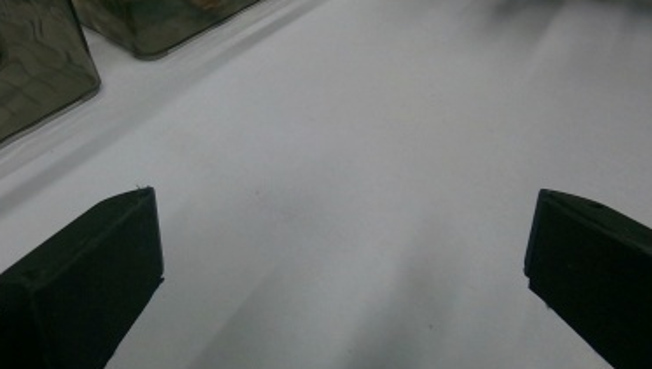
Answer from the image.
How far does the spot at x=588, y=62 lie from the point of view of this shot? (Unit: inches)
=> Maybe 10.2 in.
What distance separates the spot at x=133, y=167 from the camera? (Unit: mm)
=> That's 156 mm.
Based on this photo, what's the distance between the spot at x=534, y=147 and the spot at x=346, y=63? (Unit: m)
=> Roughly 0.110 m in a straight line.
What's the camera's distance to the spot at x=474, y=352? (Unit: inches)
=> Depth: 5.1 in.
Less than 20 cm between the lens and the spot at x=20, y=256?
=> Yep
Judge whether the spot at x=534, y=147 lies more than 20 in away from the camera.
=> Nope
